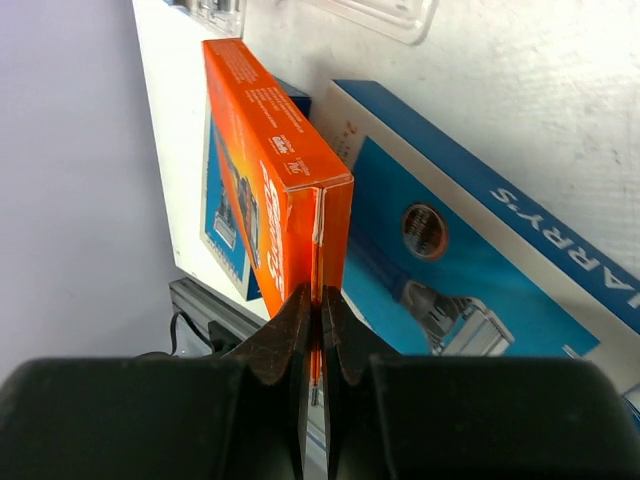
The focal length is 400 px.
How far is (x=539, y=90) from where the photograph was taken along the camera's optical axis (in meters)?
0.16

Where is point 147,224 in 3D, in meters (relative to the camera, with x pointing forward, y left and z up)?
(0.684, 0.297, 0.025)

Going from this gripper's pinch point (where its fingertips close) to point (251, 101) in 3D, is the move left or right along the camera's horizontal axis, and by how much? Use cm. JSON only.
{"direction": "left", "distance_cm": 2.7}

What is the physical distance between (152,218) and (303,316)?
646mm

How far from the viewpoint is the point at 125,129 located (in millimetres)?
645

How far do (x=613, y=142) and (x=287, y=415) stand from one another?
0.503 ft

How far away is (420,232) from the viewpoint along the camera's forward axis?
0.18 meters

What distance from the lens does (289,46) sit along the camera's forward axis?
294 millimetres

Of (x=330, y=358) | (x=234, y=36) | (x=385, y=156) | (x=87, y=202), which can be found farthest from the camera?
(x=87, y=202)

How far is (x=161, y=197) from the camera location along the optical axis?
69.1cm

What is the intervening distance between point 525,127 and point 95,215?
2.128 feet

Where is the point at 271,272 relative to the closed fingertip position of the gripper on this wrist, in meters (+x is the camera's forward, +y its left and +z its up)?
(0.025, 0.018, 0.004)

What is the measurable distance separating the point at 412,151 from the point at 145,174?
60.3 centimetres

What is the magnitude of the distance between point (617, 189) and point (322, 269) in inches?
4.56

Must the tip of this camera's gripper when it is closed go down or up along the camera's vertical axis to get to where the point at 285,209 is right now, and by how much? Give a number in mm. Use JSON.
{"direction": "up", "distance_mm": 28}

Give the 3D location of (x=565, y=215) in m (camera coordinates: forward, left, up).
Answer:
(0.163, -0.104, 0.010)

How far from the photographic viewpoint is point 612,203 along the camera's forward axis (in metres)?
0.15

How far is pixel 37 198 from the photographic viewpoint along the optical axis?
1.919 ft

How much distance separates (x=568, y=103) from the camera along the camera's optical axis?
0.506ft

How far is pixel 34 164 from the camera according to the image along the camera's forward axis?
0.58m

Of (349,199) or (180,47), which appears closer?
(349,199)

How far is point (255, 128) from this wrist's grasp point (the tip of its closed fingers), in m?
0.07

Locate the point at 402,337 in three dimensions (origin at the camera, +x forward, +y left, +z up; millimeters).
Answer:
(209, -45, -52)

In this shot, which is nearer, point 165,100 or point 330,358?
point 330,358

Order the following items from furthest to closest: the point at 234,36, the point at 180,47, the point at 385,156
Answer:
the point at 180,47 > the point at 234,36 > the point at 385,156

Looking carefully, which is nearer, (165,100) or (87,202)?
(165,100)

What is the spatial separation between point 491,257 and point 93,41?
68.6 centimetres
